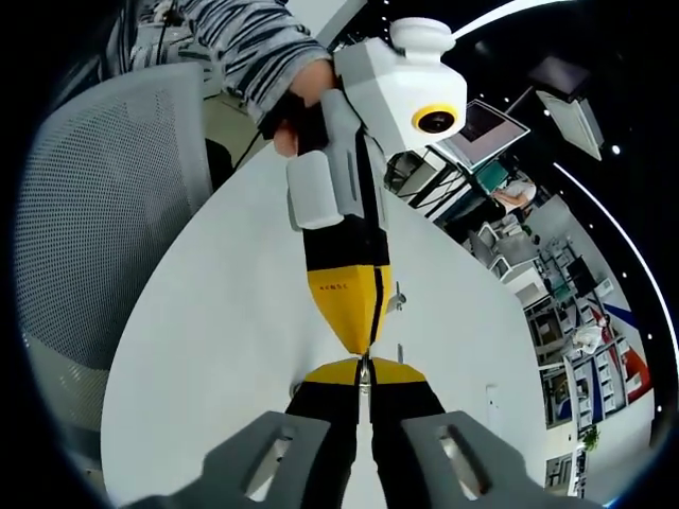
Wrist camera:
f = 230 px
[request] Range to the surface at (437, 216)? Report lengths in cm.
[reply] 217.2 centimetres, roughly.
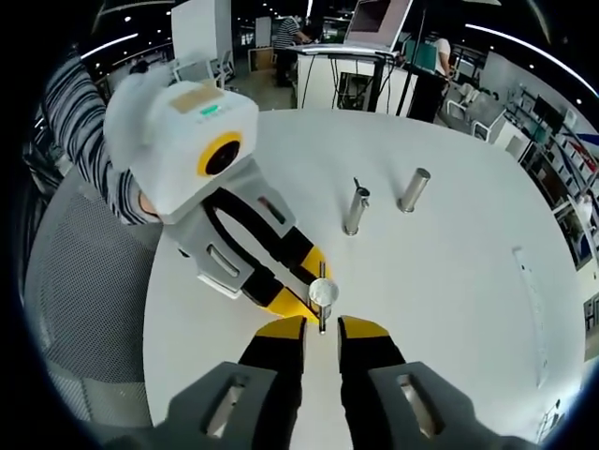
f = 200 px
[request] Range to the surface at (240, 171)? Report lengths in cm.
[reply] 13.3 centimetres, roughly.
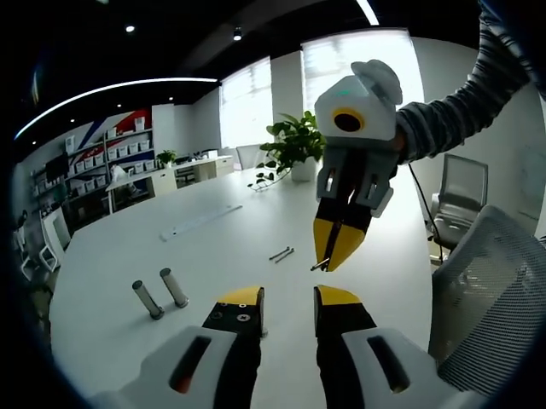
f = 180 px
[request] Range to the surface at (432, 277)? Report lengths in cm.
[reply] 24.8 centimetres, roughly.
